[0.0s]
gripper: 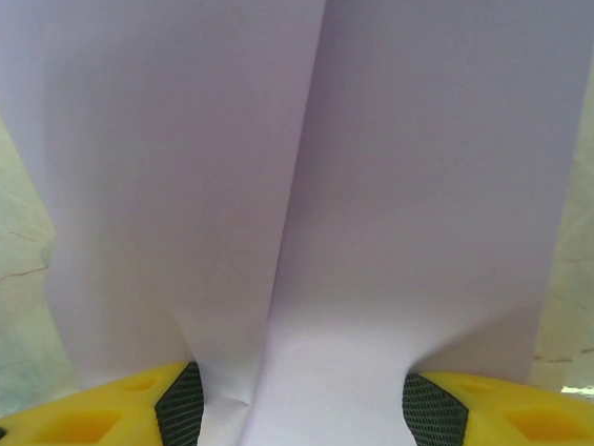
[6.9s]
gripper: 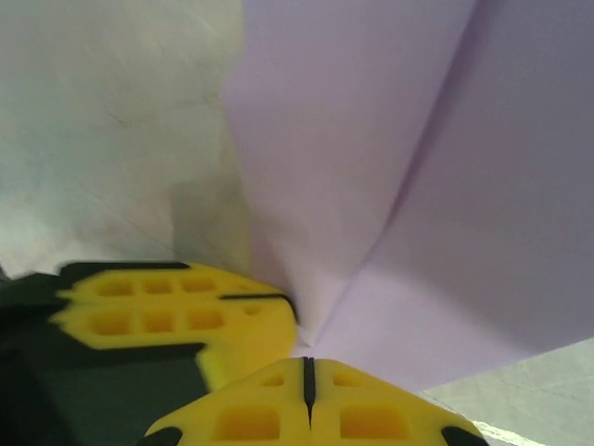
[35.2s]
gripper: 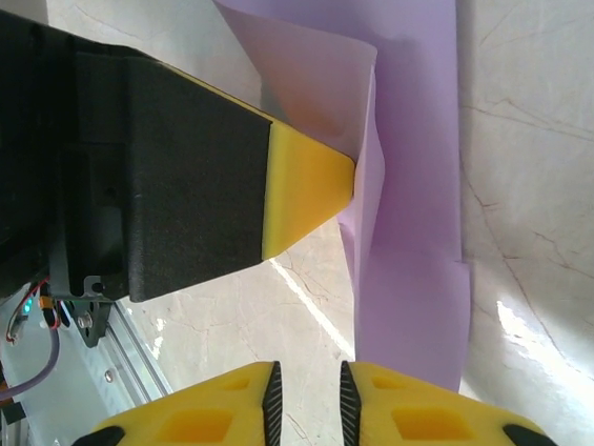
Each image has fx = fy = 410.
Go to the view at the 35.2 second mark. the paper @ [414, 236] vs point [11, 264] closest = point [11, 264]
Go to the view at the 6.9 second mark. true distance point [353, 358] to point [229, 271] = 5.2 centimeters
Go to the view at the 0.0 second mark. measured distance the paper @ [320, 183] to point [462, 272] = 2.8 centimeters
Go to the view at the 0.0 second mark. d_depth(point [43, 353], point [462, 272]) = 4.6 centimeters
